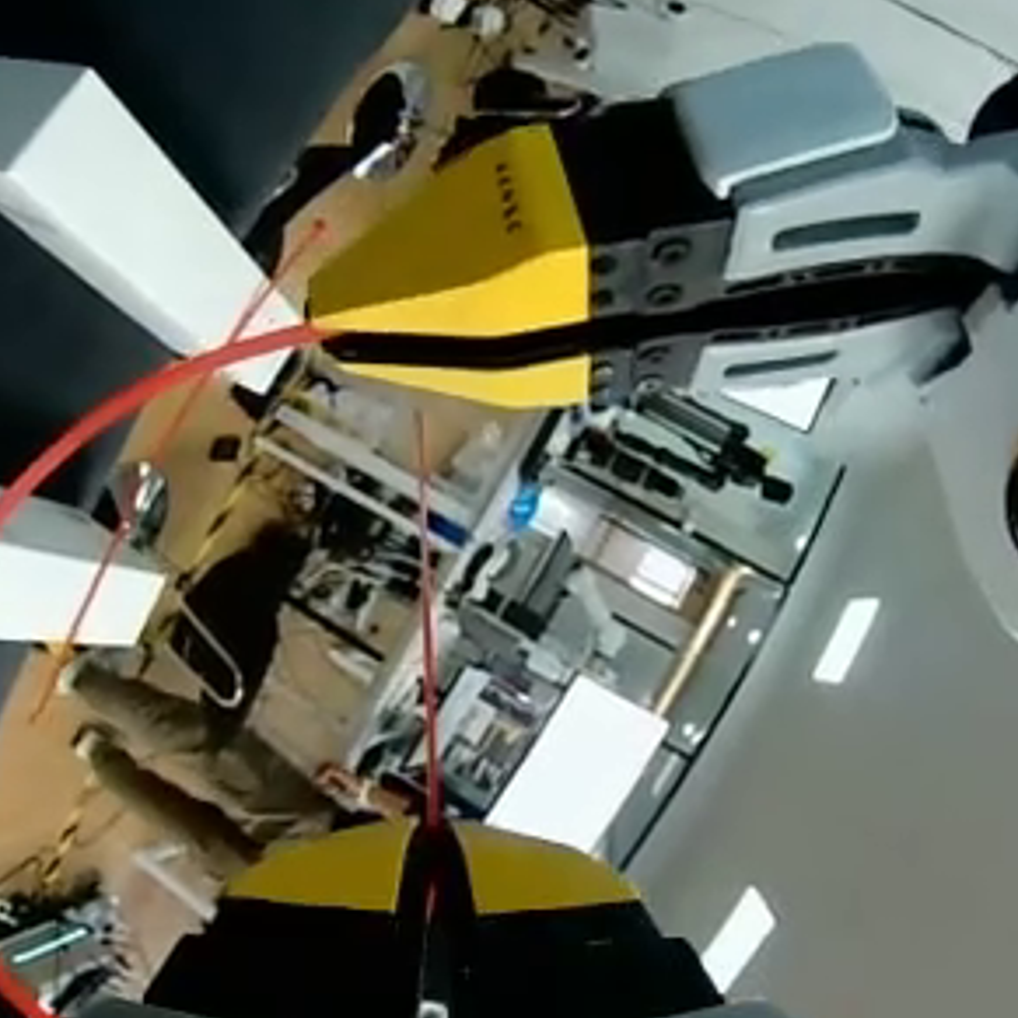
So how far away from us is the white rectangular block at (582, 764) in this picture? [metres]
~2.166 m

